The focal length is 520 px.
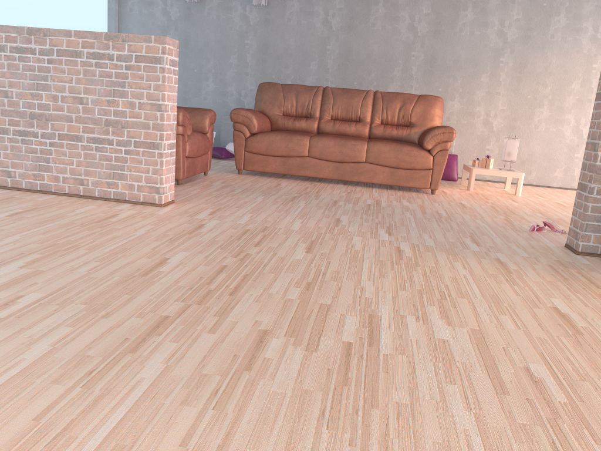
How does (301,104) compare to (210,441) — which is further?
(301,104)

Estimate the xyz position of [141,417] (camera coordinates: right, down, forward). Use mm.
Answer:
(-355, 427, 1160)

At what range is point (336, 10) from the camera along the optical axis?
6424mm

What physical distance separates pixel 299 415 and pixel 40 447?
54 cm

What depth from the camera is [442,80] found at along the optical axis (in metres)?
6.41

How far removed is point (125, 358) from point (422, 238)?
2.12m

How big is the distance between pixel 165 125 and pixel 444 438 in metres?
2.67

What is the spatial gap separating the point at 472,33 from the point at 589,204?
12.9 feet

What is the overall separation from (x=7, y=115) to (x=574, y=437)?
360cm

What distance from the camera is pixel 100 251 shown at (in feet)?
7.69

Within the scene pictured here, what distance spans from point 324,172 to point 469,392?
3.84 m

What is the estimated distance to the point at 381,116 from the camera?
5.59 m

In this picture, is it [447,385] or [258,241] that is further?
[258,241]

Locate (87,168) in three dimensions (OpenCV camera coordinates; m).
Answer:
(-1.40, -0.37, 3.41)

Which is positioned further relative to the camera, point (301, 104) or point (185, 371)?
point (301, 104)

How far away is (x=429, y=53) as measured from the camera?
6.36 meters

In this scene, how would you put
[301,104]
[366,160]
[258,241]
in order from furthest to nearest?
1. [301,104]
2. [366,160]
3. [258,241]

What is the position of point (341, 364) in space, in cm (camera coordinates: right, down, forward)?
(12, 40, 148)

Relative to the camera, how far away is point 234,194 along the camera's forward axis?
162 inches

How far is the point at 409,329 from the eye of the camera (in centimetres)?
177

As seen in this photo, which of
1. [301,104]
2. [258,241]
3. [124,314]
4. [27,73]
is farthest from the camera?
[301,104]

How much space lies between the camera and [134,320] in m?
1.66

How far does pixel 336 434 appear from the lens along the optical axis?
45.5 inches
